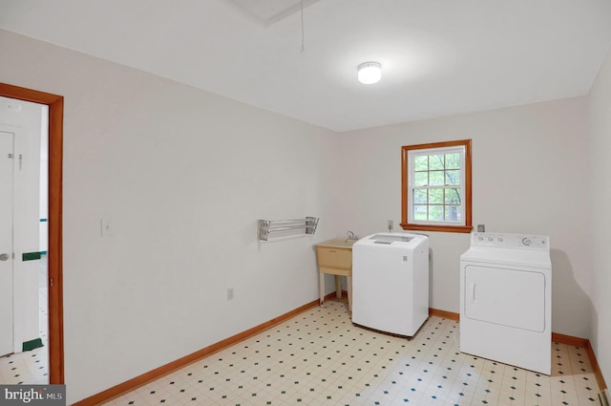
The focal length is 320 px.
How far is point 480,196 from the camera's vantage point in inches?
141

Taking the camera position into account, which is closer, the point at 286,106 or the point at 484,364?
the point at 484,364

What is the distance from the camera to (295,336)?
10.9 feet

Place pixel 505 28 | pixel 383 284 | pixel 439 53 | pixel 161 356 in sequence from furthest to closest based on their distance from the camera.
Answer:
pixel 383 284 > pixel 161 356 > pixel 439 53 > pixel 505 28

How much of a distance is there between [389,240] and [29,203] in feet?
11.9

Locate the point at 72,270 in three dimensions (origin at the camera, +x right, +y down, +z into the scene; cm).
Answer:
(-154, 45, 211)

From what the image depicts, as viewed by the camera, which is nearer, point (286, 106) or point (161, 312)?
point (161, 312)

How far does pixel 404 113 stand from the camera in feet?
12.1

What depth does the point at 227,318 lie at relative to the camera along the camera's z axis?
312cm

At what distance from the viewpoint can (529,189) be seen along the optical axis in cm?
330

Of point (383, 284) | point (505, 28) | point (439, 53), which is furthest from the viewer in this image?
point (383, 284)

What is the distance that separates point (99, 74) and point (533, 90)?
11.7 ft

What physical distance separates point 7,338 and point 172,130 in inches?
95.8

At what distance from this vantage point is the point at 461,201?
147 inches

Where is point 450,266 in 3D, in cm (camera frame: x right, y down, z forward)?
(171, 75, 378)

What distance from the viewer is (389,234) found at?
3854mm

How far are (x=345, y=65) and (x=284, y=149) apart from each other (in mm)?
1564

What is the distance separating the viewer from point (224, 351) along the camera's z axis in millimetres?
3023

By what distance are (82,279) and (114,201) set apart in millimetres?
565

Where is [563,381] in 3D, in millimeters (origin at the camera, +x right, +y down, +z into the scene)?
(1996, 1380, 2465)

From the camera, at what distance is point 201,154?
2.89 meters

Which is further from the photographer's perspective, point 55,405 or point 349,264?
point 349,264

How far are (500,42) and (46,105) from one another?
9.67ft
